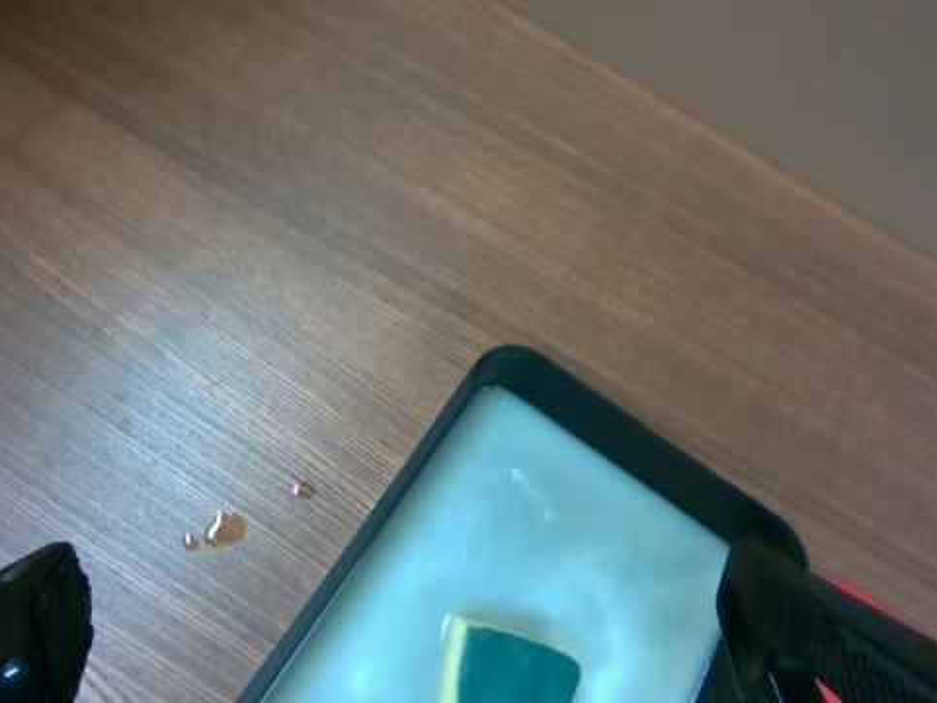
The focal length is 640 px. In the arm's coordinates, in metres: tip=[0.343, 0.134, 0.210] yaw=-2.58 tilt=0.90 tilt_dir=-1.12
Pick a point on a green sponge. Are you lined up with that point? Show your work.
Green sponge: at (502, 666)
Where the gripper would land if lowered vertically: (337, 624)
Offset right in the image: about 0.070 m
Offset up in the image: about -0.017 m
Image right, in the arm's axes = (cos(yaw), sin(yaw)) = (cos(-2.58), sin(-2.58)) = (-0.846, -0.533)
Image up, in the arm's axes = (-sin(yaw), cos(yaw)) = (0.533, -0.846)
Move = offset right * image right + offset up * image up = 0.070 * (-0.846, -0.533) + (-0.017) * (0.533, -0.846) = (-0.068, -0.023) m
Goal = tip + move = (0.343, 0.134) + (-0.068, -0.023) = (0.275, 0.111) m
Length of the move = sqrt((-0.068)^2 + (-0.023)^2) = 0.072 m
Lined up (within 0.02 m)? 0.072 >= 0.02, so no
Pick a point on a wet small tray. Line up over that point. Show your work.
Wet small tray: at (549, 528)
Where the gripper would land if lowered vertically: (337, 624)
Offset right in the image: about 0.106 m
Offset up in the image: about 0.047 m
Image right, in the arm's axes = (cos(yaw), sin(yaw)) = (cos(-2.58), sin(-2.58)) = (-0.846, -0.533)
Image up, in the arm's axes = (-sin(yaw), cos(yaw)) = (0.533, -0.846)
Move = offset right * image right + offset up * image up = 0.106 * (-0.846, -0.533) + 0.047 * (0.533, -0.846) = (-0.065, -0.096) m
Goal = tip + move = (0.343, 0.134) + (-0.065, -0.096) = (0.278, 0.038) m
Length of the move = sqrt((-0.065)^2 + (-0.096)^2) = 0.116 m
Lined up already (within 0.02 m)? 0.116 >= 0.02, so no
